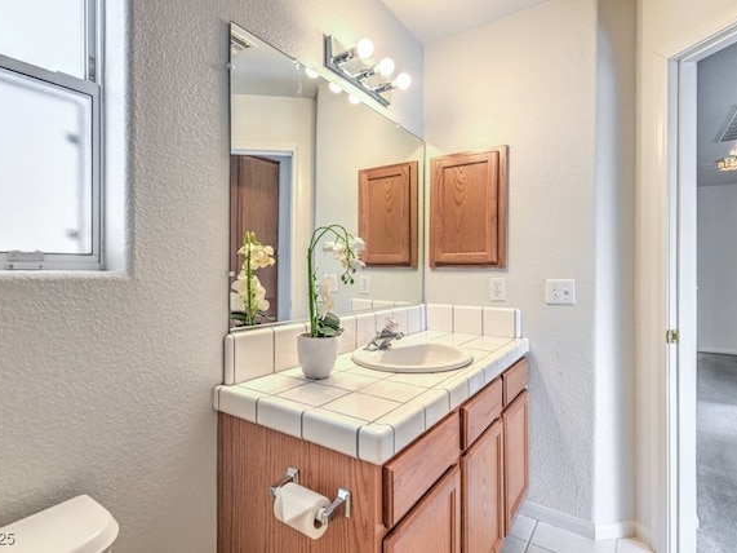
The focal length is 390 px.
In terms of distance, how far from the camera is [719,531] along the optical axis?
5.85ft

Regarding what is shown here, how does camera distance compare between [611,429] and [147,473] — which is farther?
[611,429]

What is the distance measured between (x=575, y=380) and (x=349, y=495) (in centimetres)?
133

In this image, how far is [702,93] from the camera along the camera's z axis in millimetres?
2524

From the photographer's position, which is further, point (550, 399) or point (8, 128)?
point (550, 399)

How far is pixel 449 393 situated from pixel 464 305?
99cm

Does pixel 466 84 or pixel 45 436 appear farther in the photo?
pixel 466 84

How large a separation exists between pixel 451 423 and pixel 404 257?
103 centimetres

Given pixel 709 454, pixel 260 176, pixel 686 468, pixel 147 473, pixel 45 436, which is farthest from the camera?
pixel 709 454

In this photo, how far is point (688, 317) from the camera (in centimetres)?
162

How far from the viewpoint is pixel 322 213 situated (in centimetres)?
151

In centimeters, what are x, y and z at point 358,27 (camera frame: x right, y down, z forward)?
(-5, -105, 165)

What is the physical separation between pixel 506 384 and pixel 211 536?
1.13 meters

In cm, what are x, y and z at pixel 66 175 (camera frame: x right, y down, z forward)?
(-72, -24, 90)

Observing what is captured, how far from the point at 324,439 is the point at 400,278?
120 centimetres

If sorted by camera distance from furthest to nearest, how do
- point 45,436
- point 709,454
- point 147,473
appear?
point 709,454 → point 147,473 → point 45,436

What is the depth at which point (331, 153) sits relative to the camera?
5.20 ft

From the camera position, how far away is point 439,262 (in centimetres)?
210

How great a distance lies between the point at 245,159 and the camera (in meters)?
1.19

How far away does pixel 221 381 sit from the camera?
1094mm

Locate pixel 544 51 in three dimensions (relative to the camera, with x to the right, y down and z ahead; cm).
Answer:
(81, -104, 184)

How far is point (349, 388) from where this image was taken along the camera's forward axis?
3.62ft

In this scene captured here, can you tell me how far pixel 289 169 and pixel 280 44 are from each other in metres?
0.40
